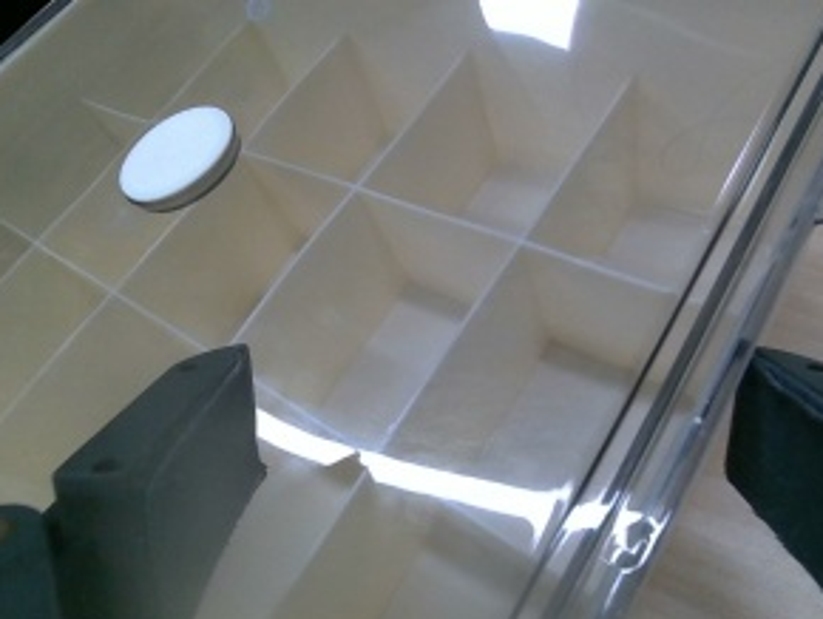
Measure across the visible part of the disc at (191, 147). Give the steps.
Real span ≈ 3.4 cm
Edge pixels: (136, 203), (226, 112)
Span in pixels = √((226 - 136)² + (203 - 112)²) = 128 px
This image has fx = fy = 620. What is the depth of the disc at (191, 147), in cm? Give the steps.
Distance = focal length × real span / span in pixels = 620 × 3.4 / 128 = 16.5 cm
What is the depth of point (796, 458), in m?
0.08
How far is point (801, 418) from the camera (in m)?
0.08
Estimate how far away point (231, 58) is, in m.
0.25
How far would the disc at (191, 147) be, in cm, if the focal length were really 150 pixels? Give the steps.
Distance = focal length × real span / span in pixels = 150 × 3.4 / 128 = 4.0 cm
